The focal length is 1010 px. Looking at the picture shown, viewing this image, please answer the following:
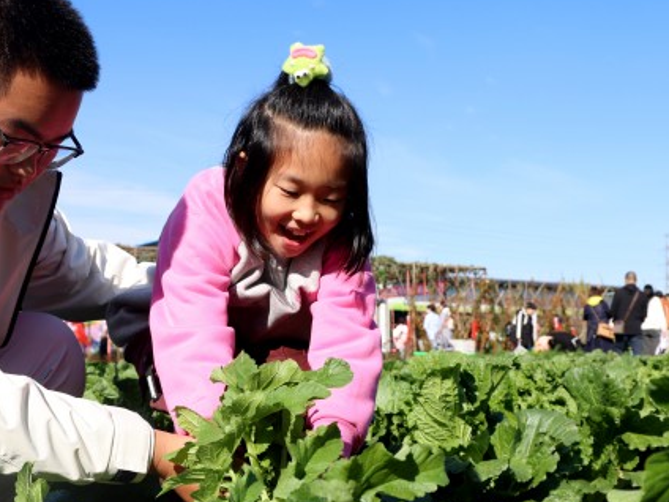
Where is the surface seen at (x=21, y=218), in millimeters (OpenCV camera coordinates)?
(-900, -93, 2869)

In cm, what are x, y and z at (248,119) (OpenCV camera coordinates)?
(-26, -40, 310)

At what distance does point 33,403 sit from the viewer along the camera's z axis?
2084 mm

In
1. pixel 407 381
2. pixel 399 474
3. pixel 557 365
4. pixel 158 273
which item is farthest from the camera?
pixel 557 365

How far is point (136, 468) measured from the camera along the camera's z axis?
2.12 m

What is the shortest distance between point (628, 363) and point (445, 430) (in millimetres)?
4825

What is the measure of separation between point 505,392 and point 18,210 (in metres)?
3.44

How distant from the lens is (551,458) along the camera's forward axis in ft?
12.9

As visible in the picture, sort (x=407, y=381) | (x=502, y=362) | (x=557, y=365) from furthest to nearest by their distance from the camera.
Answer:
(x=557, y=365), (x=502, y=362), (x=407, y=381)

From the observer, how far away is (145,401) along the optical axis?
3663mm

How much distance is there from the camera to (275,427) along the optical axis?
6.21 feet

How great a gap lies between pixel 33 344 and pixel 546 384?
4015 mm

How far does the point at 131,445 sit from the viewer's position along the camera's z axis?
2.12 meters

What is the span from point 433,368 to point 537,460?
0.62 metres

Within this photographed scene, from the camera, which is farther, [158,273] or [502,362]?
[502,362]

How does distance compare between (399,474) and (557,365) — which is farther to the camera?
(557,365)

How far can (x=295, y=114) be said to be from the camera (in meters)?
2.94

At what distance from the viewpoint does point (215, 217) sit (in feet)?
9.70

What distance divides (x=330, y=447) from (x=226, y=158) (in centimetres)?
170

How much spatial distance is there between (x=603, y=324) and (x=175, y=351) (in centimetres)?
1811

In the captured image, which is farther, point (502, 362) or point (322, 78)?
point (502, 362)

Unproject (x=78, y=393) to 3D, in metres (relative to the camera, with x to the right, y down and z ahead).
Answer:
(-0.89, 0.49, 3.43)

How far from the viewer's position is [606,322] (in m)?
20.0
